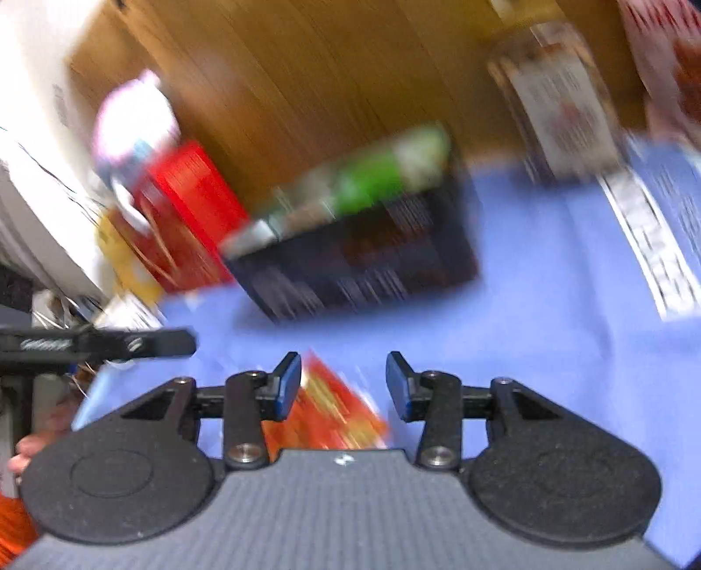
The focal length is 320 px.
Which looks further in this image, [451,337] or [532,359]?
[451,337]

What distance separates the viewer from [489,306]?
0.611 ft

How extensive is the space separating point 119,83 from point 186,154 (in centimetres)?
22.8

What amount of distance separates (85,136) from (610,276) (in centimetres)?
83.9

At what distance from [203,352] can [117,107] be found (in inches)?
13.99

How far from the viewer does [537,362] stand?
13.7 centimetres

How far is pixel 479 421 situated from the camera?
0.419ft

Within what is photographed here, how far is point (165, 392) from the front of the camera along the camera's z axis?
78mm

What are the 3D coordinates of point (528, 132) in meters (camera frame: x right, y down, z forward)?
(0.153, -0.122, 0.216)

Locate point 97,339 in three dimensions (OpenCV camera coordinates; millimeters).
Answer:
(-140, 33, 146)

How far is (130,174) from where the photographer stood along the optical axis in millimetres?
348

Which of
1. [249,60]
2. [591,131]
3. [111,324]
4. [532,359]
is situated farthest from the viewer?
[111,324]

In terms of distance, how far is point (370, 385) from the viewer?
192 millimetres

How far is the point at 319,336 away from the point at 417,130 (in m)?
0.260

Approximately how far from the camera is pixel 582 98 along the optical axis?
0.169 meters

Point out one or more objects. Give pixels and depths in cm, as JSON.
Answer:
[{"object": "white-labelled bag", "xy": [565, 110], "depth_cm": 18.2}, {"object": "orange-red snack packet", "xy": [332, 412], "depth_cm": 18.1}, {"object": "dark basket", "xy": [364, 263], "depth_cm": 22.8}, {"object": "blue cloth", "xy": [504, 342], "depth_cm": 15.9}, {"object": "red box", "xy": [188, 211], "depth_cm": 39.1}]

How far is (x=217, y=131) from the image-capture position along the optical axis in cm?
41.9

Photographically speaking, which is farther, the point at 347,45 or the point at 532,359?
the point at 347,45
